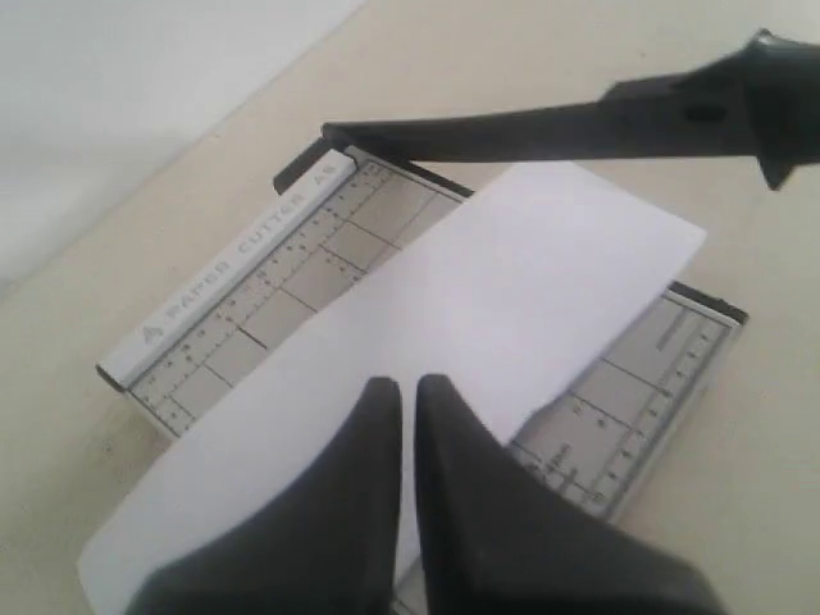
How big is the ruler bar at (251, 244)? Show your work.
True span ≈ 16.5 cm
Endpoints: (108, 380), (345, 156)
Span in pixels = √((345 - 108)² + (380 - 156)²) = 326 px
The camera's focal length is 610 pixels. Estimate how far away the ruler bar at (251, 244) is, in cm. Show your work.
Distance = focal length × true span / span in pixels = 610 × 16.5 / 326 = 30.9 cm
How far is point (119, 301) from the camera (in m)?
0.375
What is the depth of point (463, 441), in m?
0.092
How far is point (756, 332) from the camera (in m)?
0.295
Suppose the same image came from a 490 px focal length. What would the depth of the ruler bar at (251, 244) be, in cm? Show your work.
Distance = focal length × true span / span in pixels = 490 × 16.5 / 326 = 24.8 cm
